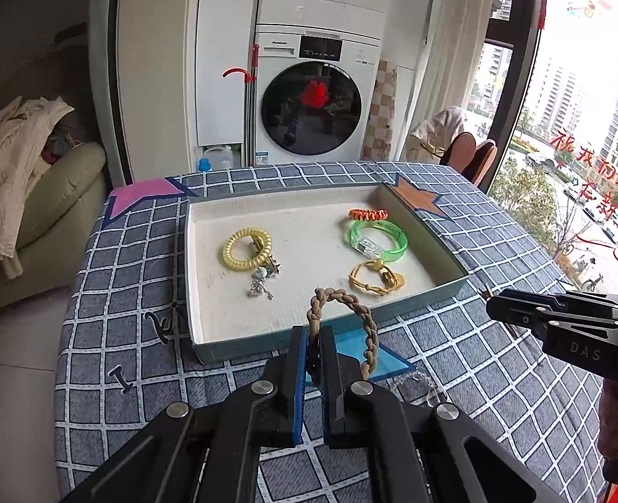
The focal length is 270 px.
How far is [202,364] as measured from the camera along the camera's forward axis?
209 mm

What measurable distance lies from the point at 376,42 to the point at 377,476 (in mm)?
1475

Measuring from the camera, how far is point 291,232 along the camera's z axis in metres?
0.346

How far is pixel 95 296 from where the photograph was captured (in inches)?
9.51

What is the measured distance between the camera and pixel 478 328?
26.1cm

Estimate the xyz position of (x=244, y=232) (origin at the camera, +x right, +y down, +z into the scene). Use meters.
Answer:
(-0.073, -0.022, 0.307)

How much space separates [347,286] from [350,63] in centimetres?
123.2

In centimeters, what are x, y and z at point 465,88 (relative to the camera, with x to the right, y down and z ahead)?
(72.3, -77.3, 96.4)

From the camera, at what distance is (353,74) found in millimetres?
1116

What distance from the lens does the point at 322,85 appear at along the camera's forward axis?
3.679 feet

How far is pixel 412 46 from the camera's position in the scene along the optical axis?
118.1 cm

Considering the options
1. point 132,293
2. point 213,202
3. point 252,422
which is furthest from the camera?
point 213,202

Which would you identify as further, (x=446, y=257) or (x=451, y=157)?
(x=451, y=157)

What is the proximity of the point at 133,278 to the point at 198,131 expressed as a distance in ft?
3.748

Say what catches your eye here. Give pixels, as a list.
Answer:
- braided tan bracelet (357,310)

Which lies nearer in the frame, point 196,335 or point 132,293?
point 196,335

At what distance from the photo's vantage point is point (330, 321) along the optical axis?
22.0 cm

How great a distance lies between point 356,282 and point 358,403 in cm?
21.7
